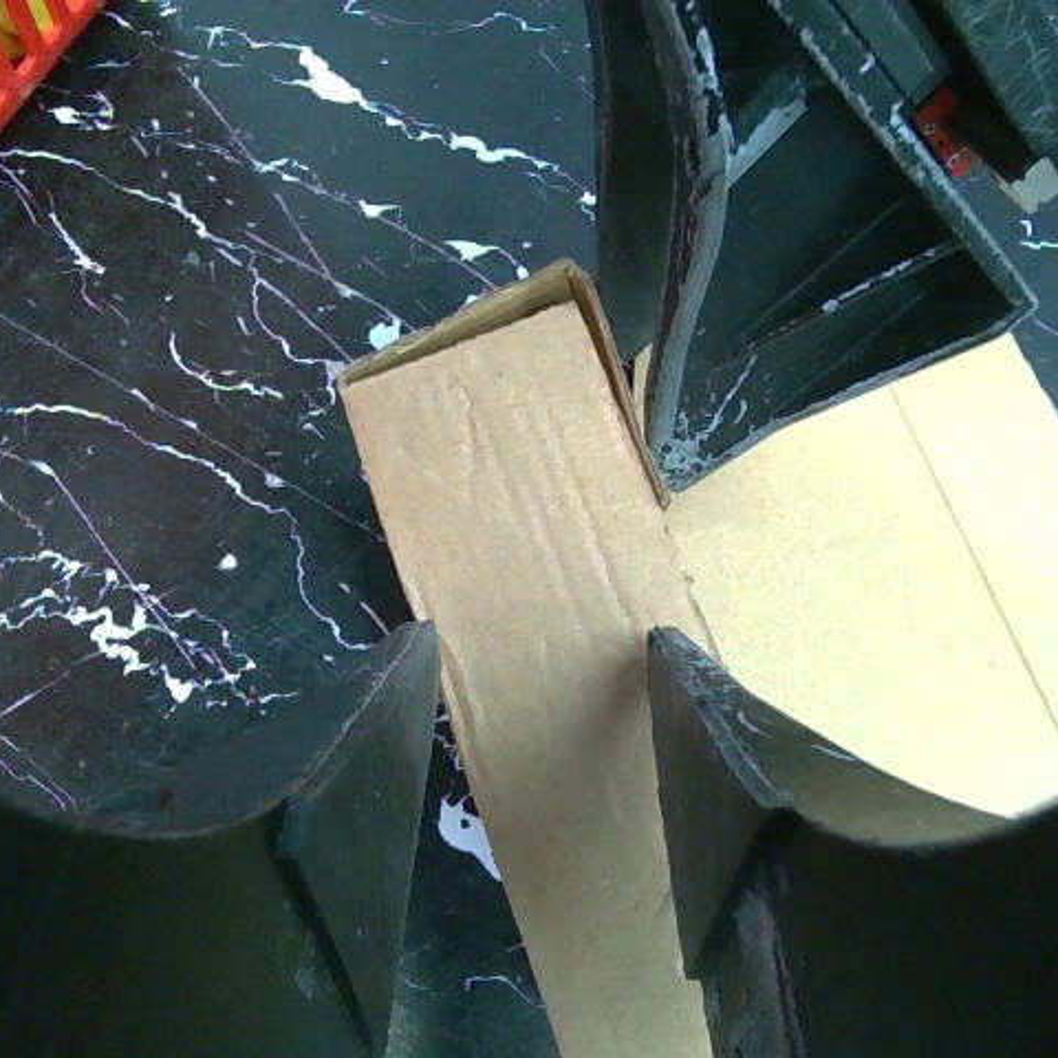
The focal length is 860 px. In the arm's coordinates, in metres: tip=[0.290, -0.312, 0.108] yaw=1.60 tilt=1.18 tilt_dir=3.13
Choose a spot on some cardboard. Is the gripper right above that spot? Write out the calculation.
Cardboard: pixel (911, 571)
Going straight down, the gripper lands at: (537, 652)
Gap right in the picture ≈ 0.119 m
Gap up in the picture ≈ 0.043 m
Picture right, in the arm's axes = (cos(yaw), sin(yaw)) = (cos(1.60), sin(1.60)) = (-0.029, 1.000)
Picture up, in the arm's axes = (-sin(yaw), cos(yaw)) = (-1.000, -0.029)
Move = gap right · picture right + gap up · picture up = 0.119 · (-0.029, 1.000) + 0.043 · (-1.000, -0.029) = (-0.046, 0.118) m
New position = tip + move = (0.290, -0.312) + (-0.046, 0.118) = (0.244, -0.194) m
Distance to move = √((-0.046)² + 0.118²) = 0.127 m
Lined up (within 0.02 m)? 0.127 ≥ 0.02, so no
